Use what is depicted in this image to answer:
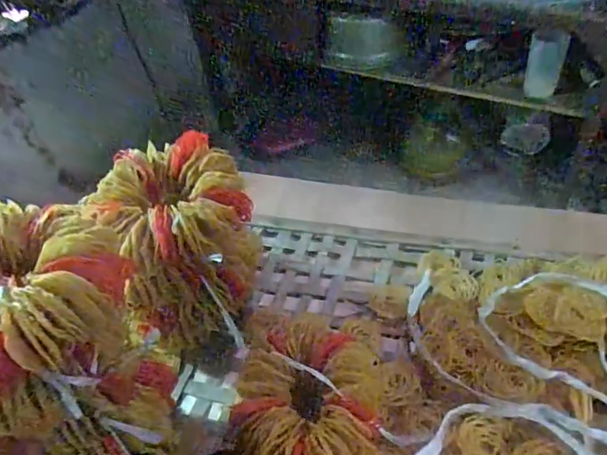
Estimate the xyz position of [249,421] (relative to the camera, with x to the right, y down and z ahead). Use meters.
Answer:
(-0.056, 0.206, 0.511)

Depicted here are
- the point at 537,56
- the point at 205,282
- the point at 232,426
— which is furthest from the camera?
the point at 537,56

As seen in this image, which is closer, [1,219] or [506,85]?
[1,219]

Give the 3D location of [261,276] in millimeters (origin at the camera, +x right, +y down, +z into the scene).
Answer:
(-62, 75, 730)

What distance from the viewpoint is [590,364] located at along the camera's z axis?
1.800 ft

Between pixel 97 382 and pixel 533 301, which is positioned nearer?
pixel 97 382

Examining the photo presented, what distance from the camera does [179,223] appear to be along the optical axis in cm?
49.9

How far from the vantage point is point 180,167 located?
1.804 feet

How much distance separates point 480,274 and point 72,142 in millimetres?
1305

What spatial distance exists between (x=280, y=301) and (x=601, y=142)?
1.231 metres

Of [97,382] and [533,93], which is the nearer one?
[97,382]

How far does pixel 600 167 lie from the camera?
143.4 centimetres

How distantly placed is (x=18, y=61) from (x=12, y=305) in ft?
3.829

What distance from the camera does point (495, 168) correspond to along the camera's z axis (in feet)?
5.102

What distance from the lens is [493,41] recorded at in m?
1.326

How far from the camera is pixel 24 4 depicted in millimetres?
1276

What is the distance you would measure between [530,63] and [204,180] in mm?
1179

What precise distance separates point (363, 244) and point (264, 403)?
326 mm

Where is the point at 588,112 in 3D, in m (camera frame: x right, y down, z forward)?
(0.851, -0.342, 1.380)

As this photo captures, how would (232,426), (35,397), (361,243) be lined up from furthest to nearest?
(361,243), (232,426), (35,397)

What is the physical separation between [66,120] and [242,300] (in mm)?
1110

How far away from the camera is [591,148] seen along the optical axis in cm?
142.0

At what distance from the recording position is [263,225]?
0.796 meters
